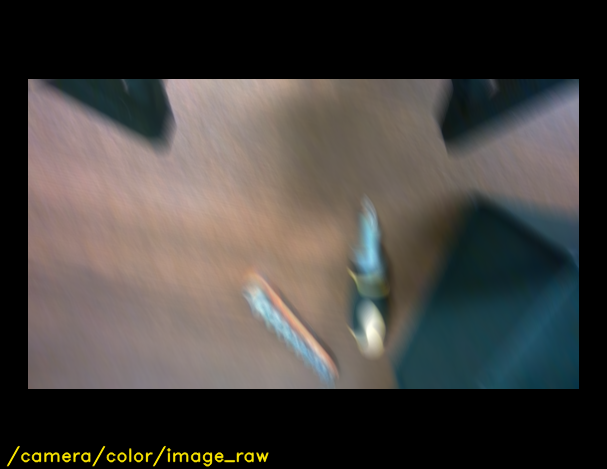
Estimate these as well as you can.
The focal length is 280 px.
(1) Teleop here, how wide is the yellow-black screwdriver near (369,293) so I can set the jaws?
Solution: 2.4 cm
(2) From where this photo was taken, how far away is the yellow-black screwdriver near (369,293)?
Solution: 20.1 cm
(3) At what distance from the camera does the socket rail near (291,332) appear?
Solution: 23.6 cm
